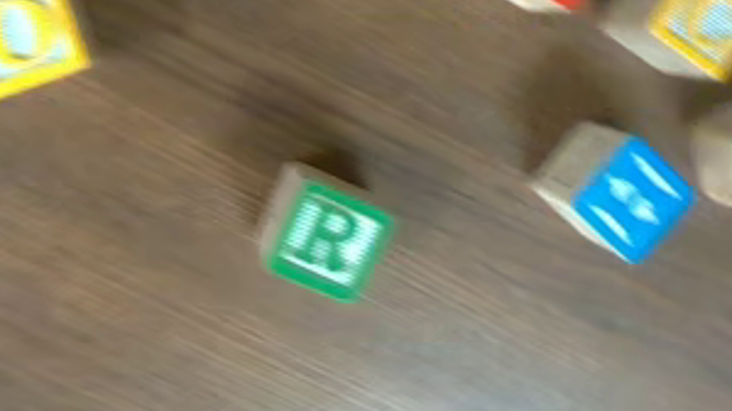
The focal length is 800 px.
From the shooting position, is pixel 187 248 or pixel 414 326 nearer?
pixel 187 248

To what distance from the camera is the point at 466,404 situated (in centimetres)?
29.6

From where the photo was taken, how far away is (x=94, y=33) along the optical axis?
9.34 inches

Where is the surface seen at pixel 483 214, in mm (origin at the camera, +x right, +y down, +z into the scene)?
(40, 3, 280)

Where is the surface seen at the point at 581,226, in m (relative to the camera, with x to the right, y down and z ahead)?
(0.071, 0.007, 0.272)

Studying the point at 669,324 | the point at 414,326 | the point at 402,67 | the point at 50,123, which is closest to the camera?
the point at 50,123

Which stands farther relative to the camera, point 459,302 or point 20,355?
point 459,302

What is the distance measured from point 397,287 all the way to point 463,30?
0.090 metres

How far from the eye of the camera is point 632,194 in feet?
0.837

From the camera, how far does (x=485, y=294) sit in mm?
287

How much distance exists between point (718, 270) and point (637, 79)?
0.080m

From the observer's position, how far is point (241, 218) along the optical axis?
0.859ft

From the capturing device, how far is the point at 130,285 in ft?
0.850

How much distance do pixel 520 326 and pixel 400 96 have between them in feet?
0.311

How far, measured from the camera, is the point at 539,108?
275mm

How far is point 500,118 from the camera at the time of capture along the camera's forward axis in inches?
10.74

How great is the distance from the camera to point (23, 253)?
9.80 inches

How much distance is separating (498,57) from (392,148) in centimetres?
4.6

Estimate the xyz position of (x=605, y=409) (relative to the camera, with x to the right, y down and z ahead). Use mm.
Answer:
(89, 76, 309)

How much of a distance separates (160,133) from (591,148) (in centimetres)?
14.0

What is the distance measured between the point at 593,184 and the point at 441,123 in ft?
0.171

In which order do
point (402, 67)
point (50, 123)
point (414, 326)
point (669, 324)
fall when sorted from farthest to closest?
point (669, 324) > point (414, 326) > point (402, 67) > point (50, 123)
